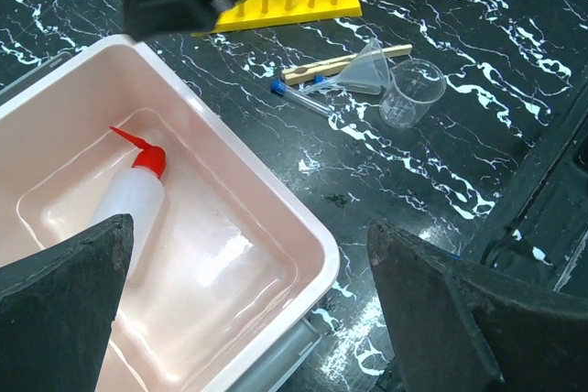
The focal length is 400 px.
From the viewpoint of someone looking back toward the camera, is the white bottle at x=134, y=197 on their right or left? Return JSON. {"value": "right"}
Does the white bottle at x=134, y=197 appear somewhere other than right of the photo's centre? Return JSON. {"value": "yes"}
